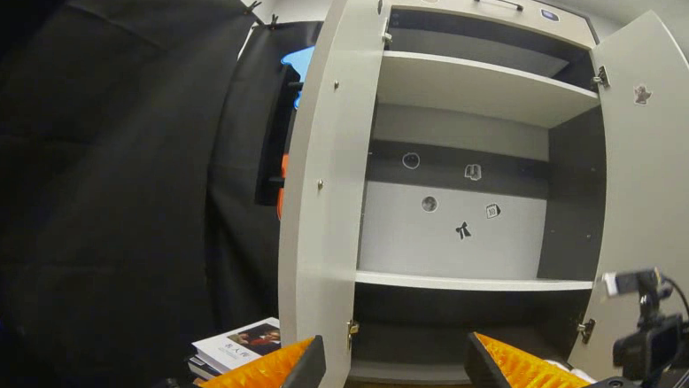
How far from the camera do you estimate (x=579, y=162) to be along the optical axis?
464 millimetres

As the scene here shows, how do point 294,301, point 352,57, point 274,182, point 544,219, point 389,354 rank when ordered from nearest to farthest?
point 294,301
point 274,182
point 352,57
point 389,354
point 544,219

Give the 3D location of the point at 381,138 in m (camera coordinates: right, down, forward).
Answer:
(0.089, -0.161, 0.706)

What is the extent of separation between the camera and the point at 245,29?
929mm

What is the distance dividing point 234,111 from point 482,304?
41.63 inches

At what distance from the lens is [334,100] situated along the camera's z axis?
0.245 m

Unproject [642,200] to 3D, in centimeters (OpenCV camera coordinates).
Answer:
(45.5, -0.2, 25.5)

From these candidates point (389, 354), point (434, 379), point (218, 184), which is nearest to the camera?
point (434, 379)

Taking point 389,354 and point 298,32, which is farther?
point 298,32

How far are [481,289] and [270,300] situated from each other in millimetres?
766

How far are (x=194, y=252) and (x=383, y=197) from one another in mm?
655

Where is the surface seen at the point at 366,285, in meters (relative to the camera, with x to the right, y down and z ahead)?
(0.047, 0.254, 0.660)

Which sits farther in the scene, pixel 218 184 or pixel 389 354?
pixel 218 184

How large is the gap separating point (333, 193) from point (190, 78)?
0.839 meters

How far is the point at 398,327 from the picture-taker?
59.4 centimetres

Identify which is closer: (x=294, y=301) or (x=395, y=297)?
(x=294, y=301)

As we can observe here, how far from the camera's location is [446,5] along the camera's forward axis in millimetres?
457

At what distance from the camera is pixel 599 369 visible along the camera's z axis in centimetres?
23.3

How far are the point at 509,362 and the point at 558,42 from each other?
709 mm

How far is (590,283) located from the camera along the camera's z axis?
13.50 inches

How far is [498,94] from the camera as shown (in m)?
0.517

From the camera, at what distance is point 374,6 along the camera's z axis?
0.324 metres

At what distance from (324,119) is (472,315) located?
654 millimetres
